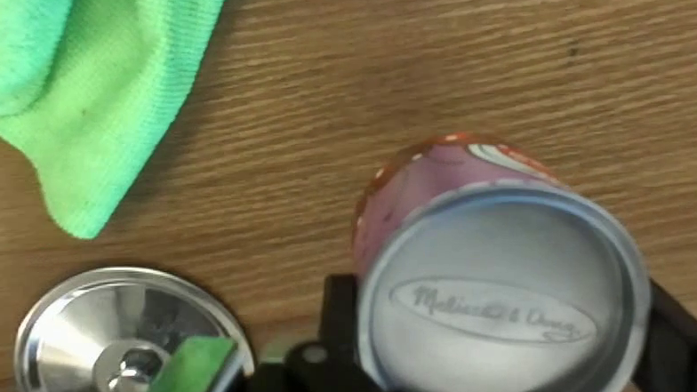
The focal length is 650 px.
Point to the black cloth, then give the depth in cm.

Not in view.

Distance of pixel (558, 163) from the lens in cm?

24.4

